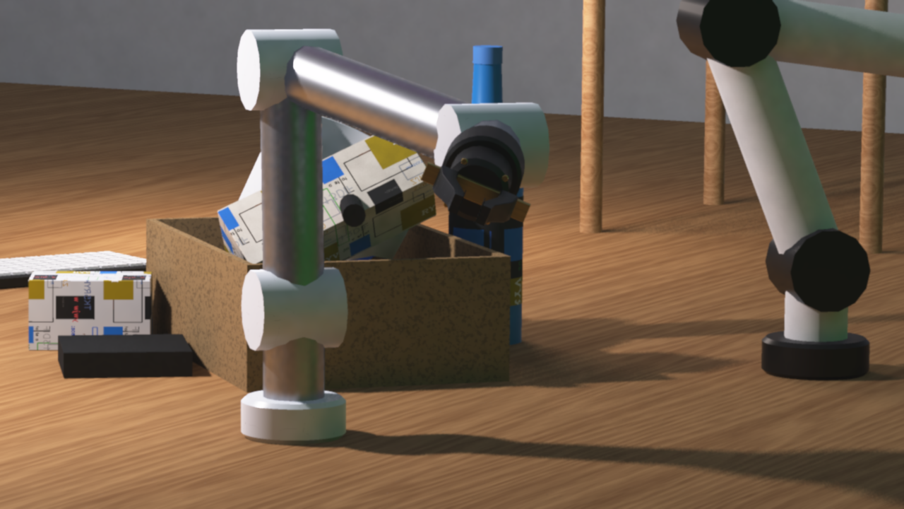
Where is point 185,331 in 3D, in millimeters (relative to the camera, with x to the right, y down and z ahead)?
(-263, 76, 3776)

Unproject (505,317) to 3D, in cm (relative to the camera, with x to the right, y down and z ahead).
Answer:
(5.1, 6.0, 364.3)

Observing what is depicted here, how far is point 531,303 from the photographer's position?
4190 millimetres

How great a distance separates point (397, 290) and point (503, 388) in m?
0.14

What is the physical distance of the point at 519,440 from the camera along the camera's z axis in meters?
3.33

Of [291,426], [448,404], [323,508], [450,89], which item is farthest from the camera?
[450,89]

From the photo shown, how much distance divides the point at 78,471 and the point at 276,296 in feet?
0.81

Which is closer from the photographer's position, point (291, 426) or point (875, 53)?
point (291, 426)

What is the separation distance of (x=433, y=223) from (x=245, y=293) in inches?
62.98

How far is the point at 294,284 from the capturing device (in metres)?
3.30

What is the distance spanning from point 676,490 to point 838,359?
609mm

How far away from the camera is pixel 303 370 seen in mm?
3306

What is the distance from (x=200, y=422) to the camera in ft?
11.17

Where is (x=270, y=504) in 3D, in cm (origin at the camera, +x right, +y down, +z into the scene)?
(-14.4, 19.8, 302.7)

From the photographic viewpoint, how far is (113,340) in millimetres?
3716

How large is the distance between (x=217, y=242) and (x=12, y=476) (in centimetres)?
83.0

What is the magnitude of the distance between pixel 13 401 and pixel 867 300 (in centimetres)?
114.3

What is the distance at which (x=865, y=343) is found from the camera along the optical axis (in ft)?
12.14

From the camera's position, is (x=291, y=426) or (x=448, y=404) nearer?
(x=291, y=426)

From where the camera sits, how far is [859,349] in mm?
3687

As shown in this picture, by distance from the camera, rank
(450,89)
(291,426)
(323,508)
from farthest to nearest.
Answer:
1. (450,89)
2. (291,426)
3. (323,508)

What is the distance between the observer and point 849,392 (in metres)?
3.61

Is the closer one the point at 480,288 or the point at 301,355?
the point at 301,355
